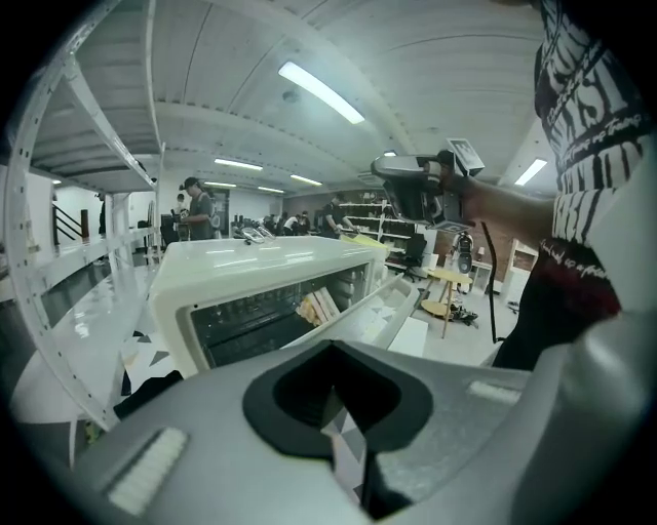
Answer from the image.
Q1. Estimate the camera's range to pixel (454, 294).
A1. The camera sees pixel (454, 294) at a depth of 2.684 m.

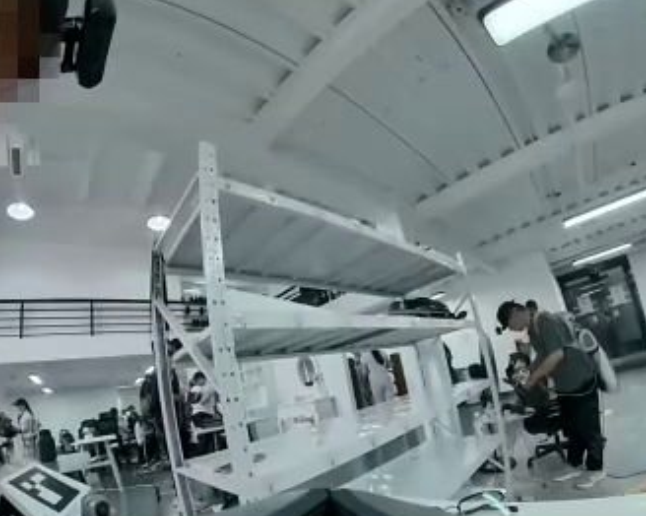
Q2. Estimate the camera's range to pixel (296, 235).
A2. The camera sees pixel (296, 235) at a depth of 1.255 m.

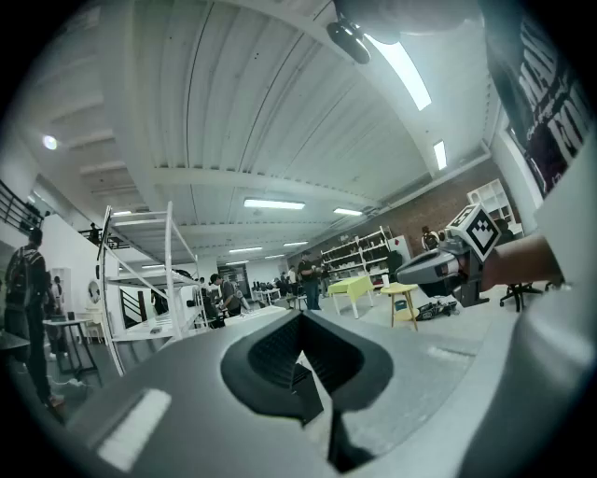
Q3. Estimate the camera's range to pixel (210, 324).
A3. The camera sees pixel (210, 324) at a depth of 2.700 m.

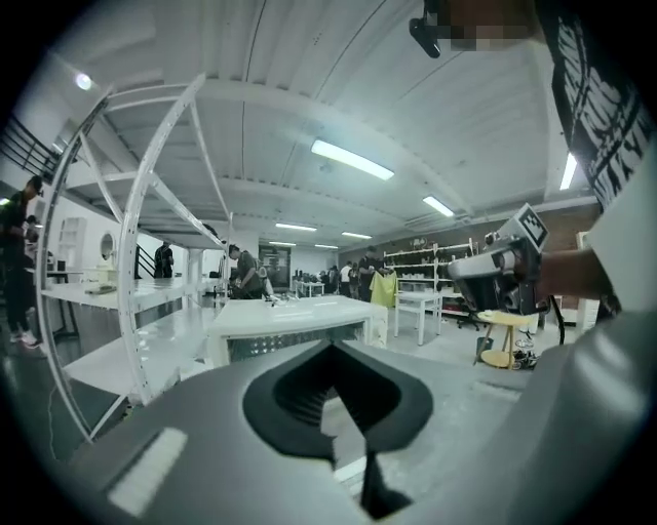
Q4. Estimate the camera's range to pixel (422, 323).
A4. The camera sees pixel (422, 323) at a depth of 2.048 m.

